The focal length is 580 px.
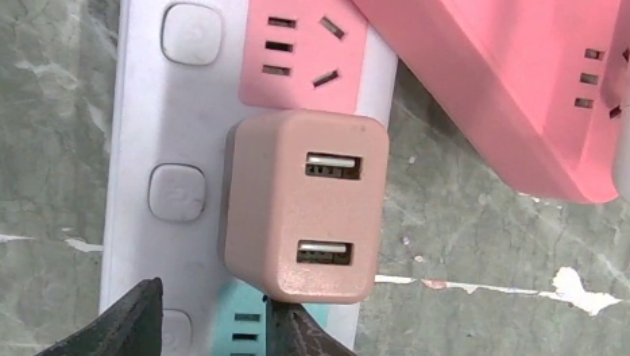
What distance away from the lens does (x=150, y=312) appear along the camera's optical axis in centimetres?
12.0

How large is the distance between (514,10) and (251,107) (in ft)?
0.225

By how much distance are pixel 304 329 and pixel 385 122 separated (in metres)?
0.083

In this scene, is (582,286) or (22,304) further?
(582,286)

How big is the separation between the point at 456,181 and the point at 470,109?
0.167 feet

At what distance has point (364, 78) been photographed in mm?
169

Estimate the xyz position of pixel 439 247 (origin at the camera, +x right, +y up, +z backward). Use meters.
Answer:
(0.044, -0.026, -0.219)

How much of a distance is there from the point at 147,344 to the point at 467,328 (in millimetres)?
149

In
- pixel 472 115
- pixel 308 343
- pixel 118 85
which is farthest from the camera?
pixel 472 115

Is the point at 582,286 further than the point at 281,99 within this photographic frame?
Yes

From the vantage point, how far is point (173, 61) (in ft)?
0.499

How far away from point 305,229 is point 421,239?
0.350ft

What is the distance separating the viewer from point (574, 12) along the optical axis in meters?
0.157

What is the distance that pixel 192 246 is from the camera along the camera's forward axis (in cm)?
16.0

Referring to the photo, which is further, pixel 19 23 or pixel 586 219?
pixel 586 219

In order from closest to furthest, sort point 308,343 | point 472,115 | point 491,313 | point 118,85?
point 308,343
point 118,85
point 472,115
point 491,313

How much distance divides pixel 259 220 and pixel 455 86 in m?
0.075

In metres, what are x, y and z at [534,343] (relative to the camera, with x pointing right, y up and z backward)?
(0.086, -0.066, -0.239)

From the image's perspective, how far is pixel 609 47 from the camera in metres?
0.164

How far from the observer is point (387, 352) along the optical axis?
219mm

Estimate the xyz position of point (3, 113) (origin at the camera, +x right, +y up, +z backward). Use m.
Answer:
(-0.095, 0.020, -0.167)

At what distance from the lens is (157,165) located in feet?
0.506

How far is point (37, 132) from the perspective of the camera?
0.171 meters
